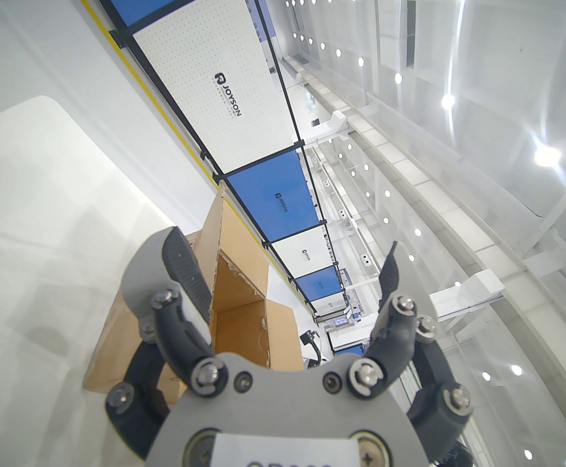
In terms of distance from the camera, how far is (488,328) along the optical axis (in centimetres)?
453.0

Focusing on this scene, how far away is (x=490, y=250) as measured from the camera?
4.18 m

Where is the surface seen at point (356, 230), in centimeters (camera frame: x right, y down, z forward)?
(229.0, -10.7, 703.7)

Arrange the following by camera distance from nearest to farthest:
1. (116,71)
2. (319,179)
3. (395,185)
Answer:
1. (116,71)
2. (395,185)
3. (319,179)

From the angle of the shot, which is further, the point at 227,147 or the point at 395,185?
the point at 395,185

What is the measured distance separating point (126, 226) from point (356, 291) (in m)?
6.78

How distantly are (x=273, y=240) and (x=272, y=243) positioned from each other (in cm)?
8.7

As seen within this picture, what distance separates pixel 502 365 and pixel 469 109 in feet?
18.09

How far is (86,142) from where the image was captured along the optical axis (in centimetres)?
39.6

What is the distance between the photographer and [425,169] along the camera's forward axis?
538.6 centimetres

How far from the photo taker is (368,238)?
23.488ft

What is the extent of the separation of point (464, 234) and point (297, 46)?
9136 mm

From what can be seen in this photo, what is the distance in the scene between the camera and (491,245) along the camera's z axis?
4211 mm

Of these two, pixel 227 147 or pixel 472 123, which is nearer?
pixel 227 147

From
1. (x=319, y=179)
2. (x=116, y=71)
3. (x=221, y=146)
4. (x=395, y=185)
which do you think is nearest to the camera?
(x=116, y=71)

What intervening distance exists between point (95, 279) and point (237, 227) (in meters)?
0.29

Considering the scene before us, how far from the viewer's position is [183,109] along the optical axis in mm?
2013

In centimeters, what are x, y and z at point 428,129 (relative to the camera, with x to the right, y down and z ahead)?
(341.0, -252.0, 494.8)

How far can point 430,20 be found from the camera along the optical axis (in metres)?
3.59

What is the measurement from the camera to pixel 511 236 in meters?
3.88

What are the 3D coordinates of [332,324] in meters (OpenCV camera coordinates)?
(1.368, 2.746, 6.331)

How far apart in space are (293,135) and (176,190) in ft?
4.68
